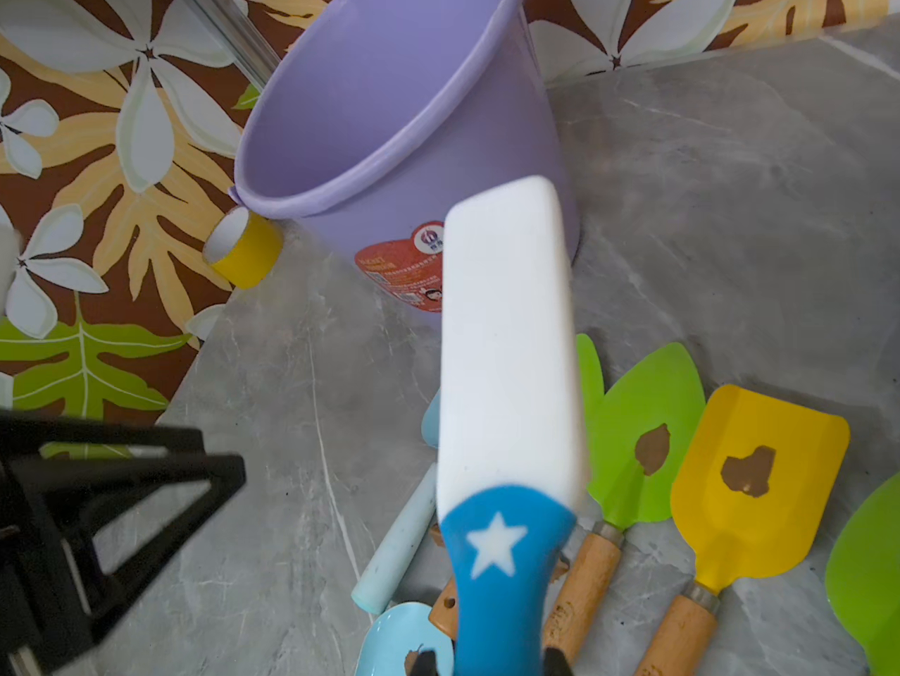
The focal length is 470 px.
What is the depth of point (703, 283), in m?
0.318
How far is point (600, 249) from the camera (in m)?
0.370
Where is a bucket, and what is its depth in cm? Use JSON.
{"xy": [422, 55], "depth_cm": 35.3}
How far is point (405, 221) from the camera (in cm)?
26.7
